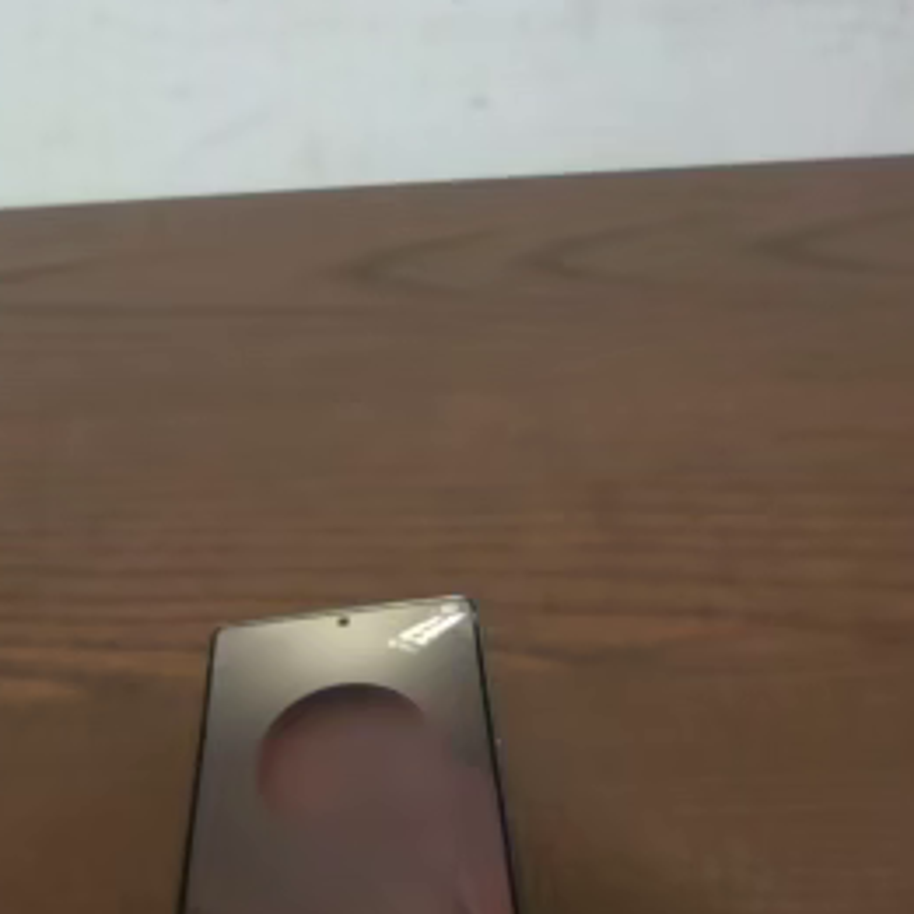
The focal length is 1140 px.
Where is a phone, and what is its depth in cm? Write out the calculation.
Position in the image: (348, 891)
Endpoints: (194, 794), (502, 794)
Size in the image = 502 - 194 = 308 px
Real size ≈ 7.7 cm
Distance from the camera = focal length × real size / size in the image = 1140 × 7.7 / 308 = 28.5 cm
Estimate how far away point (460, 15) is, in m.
0.570
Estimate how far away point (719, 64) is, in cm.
59.0
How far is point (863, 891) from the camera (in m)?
0.256
